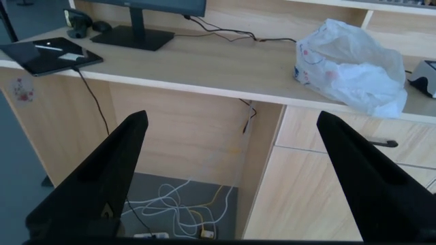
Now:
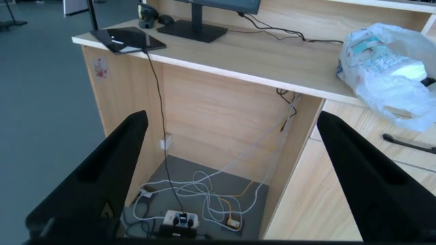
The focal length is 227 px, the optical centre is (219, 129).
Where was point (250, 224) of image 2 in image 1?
[223, 232]
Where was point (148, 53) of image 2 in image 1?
[79, 70]
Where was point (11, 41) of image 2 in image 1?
out of view
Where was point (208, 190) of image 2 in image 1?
[176, 203]
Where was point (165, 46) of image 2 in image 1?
[101, 60]
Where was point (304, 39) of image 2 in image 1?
[255, 39]
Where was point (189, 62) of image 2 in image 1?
[132, 78]
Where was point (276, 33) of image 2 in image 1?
[227, 34]
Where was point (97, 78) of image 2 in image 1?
[19, 103]
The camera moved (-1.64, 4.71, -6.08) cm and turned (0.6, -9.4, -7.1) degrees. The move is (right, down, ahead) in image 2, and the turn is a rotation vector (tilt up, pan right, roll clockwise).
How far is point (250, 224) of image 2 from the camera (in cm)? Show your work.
In image 1: (223, 232)
Lens distortion: small
Corrected for the turn = (223, 232) rotated by (-0.6, 9.4, 7.1) degrees = (247, 238)
Disparity in y = 238 - 224 = 14 px
Pixels from centre = 238 - 129 = 109 px
Depth = (focal length * move down - pixels from centre * move ahead) / disparity = (227 * 4.71 - 109 * (-6.08)) / 14 = (1069.17 - (-662.72)) / 14 = 1731.89 / 14 = 123.7 cm
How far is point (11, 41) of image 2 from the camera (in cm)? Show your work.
In image 1: out of view, so can't triangulate
Depth by eye ≈ 247.0 cm
